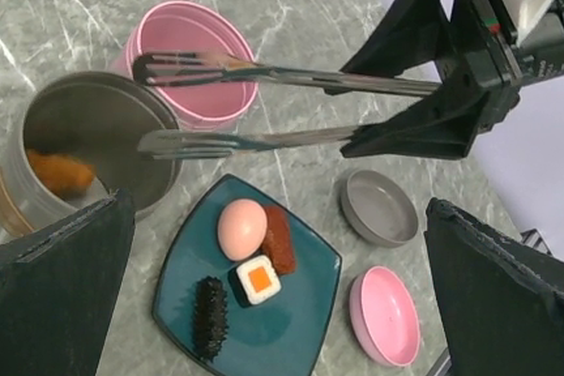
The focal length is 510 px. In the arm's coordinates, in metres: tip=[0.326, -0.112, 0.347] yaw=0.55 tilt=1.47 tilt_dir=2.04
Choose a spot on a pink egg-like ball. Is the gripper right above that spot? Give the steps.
Pink egg-like ball: pixel (243, 222)
Going straight down, the gripper lands at: (32, 361)
Error right in the image ≈ 0.144 m
Error up in the image ≈ 0.134 m
Image right, in the arm's axes = (cos(yaw), sin(yaw)) = (cos(0.55), sin(0.55)) = (0.853, 0.523)
Image up, in the arm's axes = (-sin(yaw), cos(yaw)) = (-0.523, 0.853)
Move = error right · image right + error up · image up = 0.144 · (0.853, 0.523) + 0.134 · (-0.523, 0.853) = (0.053, 0.190) m
Goal = tip + move = (0.326, -0.112) + (0.053, 0.190) = (0.379, 0.078) m
Distance to move = √(0.053² + 0.190²) = 0.197 m
Lined up (within 0.02 m)? 0.197 ≥ 0.02, so no
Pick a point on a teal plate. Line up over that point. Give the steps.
Teal plate: pixel (269, 353)
Going straight down, the gripper lands at: (32, 361)
Error right in the image ≈ 0.203 m
Error up in the image ≈ 0.028 m
Image right, in the arm's axes = (cos(yaw), sin(yaw)) = (cos(0.55), sin(0.55)) = (0.853, 0.523)
Image up, in the arm's axes = (-sin(yaw), cos(yaw)) = (-0.523, 0.853)
Move = error right · image right + error up · image up = 0.203 · (0.853, 0.523) + 0.028 · (-0.523, 0.853) = (0.159, 0.130) m
Goal = tip + move = (0.326, -0.112) + (0.159, 0.130) = (0.485, 0.018) m
Distance to move = √(0.159² + 0.130²) = 0.205 m
Lined up before the move (within 0.02 m)? 0.205 ≥ 0.02, so no
